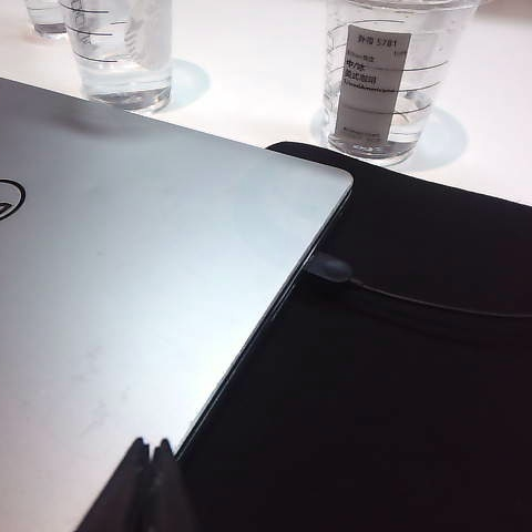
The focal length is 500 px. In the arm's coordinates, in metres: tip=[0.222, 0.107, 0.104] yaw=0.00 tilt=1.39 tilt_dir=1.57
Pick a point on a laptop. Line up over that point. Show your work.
Laptop: at (61, 277)
Going straight down, the gripper lands: below the image
Gap right in the image ≈ -0.054 m
Gap up in the image ≈ 0.113 m
Image right, in the arm's axes = (cos(yaw), sin(yaw)) = (cos(0.00), sin(0.00)) = (1.000, 0.000)
Image up, in the arm's axes = (-sin(yaw), cos(yaw)) = (0.000, 1.000)
Move = gap right * image right + gap up * image up = -0.054 * (1.000, 0.000) + 0.113 * (0.000, 1.000) = (-0.054, 0.113) m
Goal = tip + move = (0.222, 0.107) + (-0.054, 0.113) = (0.168, 0.220) m
Length of the move = sqrt((-0.054)^2 + 0.113^2) = 0.125 m
Lined up before the move (within 0.02 m)? 0.125 >= 0.02, so no
